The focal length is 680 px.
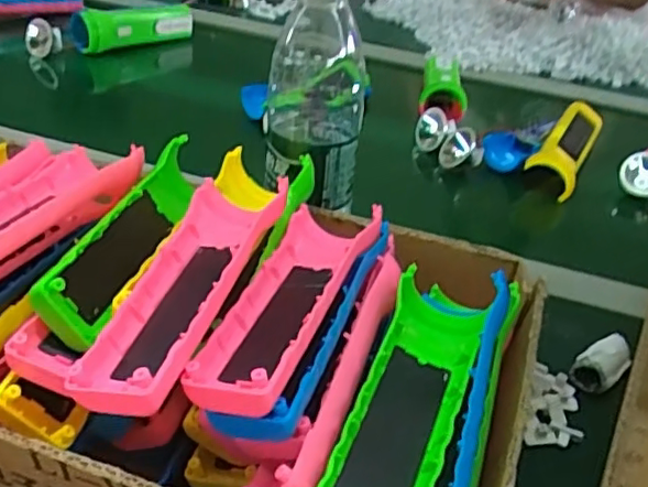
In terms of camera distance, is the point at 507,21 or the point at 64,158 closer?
the point at 64,158

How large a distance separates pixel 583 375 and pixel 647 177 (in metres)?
0.34

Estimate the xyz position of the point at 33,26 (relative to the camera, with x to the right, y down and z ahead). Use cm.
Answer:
(-36.3, -27.0, 85.2)

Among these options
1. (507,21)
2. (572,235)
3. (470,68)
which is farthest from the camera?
(507,21)

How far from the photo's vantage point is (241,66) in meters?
1.03

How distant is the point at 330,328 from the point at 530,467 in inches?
6.78

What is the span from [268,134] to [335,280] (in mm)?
165

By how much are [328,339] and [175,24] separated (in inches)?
28.99

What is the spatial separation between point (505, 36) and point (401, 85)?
0.19 m

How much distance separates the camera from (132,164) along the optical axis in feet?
1.34

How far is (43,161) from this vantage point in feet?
1.36

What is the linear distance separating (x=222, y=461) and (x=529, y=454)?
182 mm

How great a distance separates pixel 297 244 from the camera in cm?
37.4

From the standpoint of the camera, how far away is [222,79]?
1023 mm

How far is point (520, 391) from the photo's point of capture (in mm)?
329

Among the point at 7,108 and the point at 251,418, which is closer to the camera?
the point at 251,418

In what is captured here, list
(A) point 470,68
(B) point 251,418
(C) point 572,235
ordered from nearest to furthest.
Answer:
(B) point 251,418 < (C) point 572,235 < (A) point 470,68

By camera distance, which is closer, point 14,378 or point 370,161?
point 14,378

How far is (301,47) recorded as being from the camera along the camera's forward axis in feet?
1.41

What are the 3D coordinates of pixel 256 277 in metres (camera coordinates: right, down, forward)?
(-0.034, 0.017, 0.343)

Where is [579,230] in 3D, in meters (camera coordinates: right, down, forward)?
(0.274, -0.014, 0.731)

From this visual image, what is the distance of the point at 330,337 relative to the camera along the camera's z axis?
1.052ft

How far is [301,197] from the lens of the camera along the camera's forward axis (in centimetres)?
41.6
